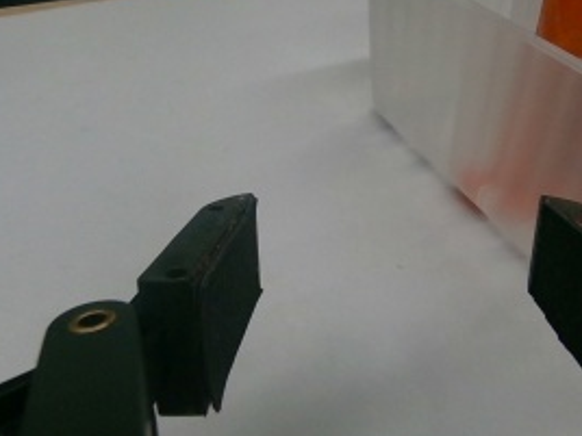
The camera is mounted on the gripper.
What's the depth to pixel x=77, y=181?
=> 0.245 m
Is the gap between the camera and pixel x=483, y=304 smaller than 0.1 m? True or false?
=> false
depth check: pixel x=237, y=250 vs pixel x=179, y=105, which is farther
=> pixel x=179, y=105
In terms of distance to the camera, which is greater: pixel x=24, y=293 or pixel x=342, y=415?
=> pixel x=24, y=293
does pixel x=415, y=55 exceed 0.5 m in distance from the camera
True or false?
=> false
